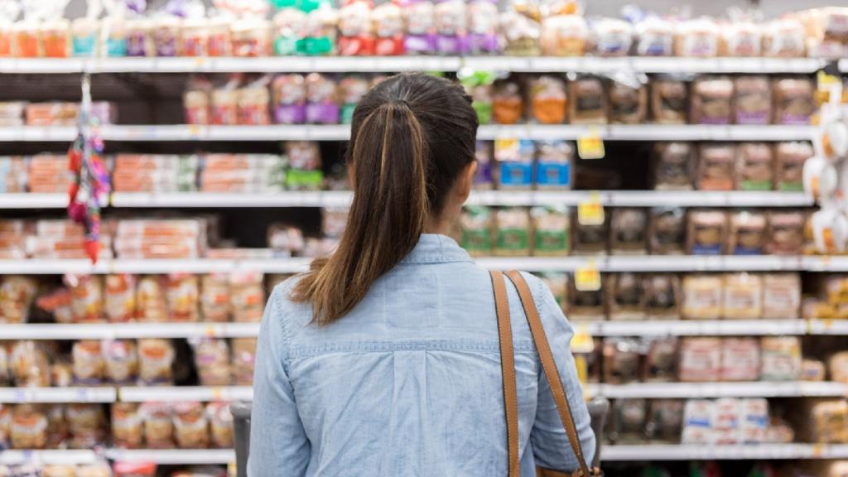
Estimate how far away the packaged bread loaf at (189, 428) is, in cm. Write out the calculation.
Edge pixels: (191, 402), (191, 448)
True size ~ 21.4 cm
Size in the image = 448 - 402 = 46 px
Focal length ~ 720 px
Distance = focal length * true size / size in the image = 720 * 21.4 / 46 = 335.0 cm
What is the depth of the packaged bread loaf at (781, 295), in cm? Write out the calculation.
Edge pixels: (781, 273), (781, 318)
True size ~ 21.1 cm
Size in the image = 318 - 273 = 45 px
Distance = focal length * true size / size in the image = 720 * 21.1 / 45 = 337.6 cm
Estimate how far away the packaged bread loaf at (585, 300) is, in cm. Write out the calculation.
Edge pixels: (572, 277), (572, 317)
True size ~ 18.7 cm
Size in the image = 317 - 277 = 40 px
Distance = focal length * true size / size in the image = 720 * 18.7 / 40 = 336.6 cm
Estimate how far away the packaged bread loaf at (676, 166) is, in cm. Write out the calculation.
Edge pixels: (674, 142), (674, 190)
True size ~ 22.5 cm
Size in the image = 190 - 142 = 48 px
Distance = focal length * true size / size in the image = 720 * 22.5 / 48 = 337.5 cm
